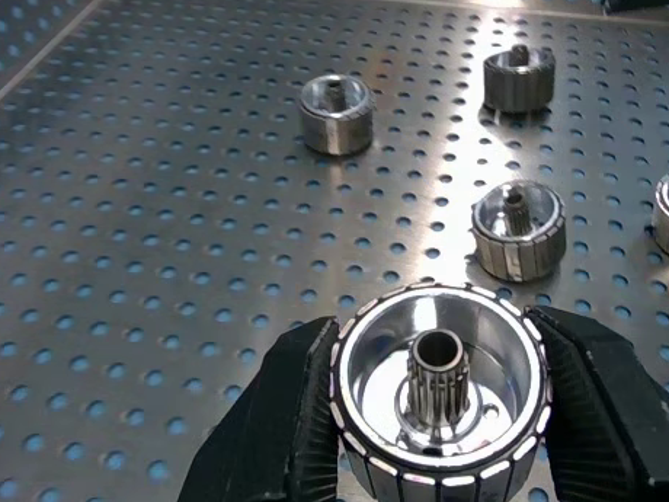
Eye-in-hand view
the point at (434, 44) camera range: 14.6 inches.
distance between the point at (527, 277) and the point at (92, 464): 7.2 inches.
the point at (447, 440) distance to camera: 3.4 inches.
